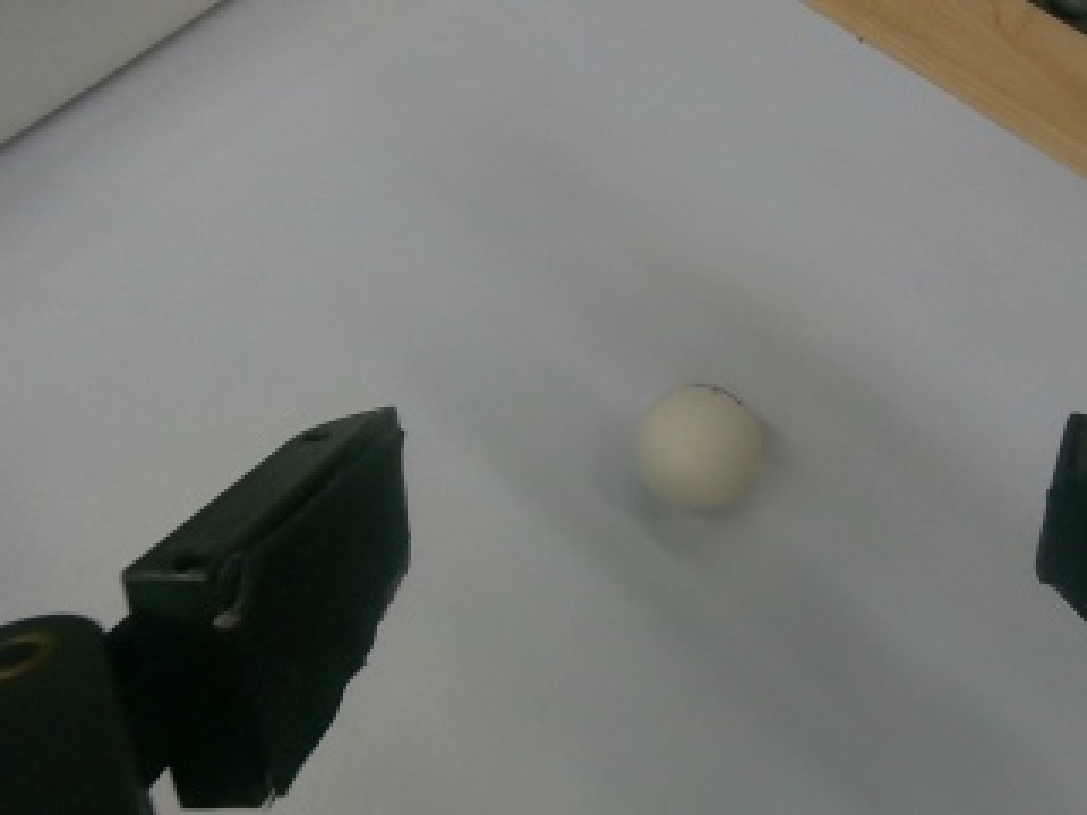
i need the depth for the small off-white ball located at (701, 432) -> 0.219 metres
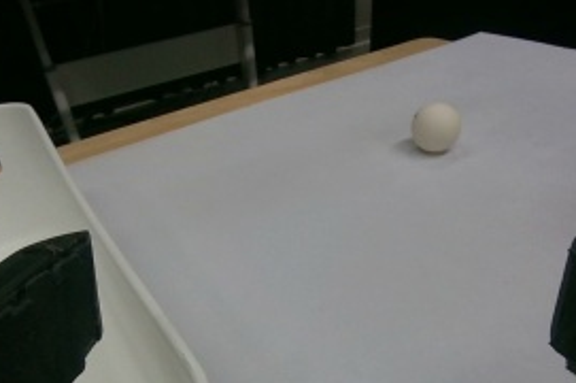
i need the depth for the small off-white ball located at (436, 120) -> 0.371 metres
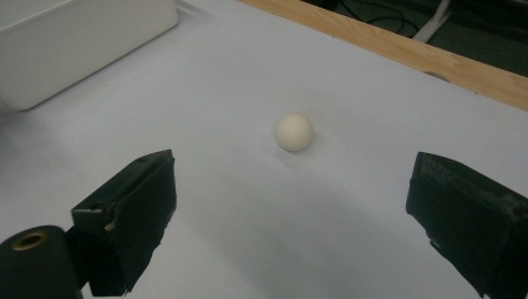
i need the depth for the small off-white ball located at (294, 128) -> 0.264 metres
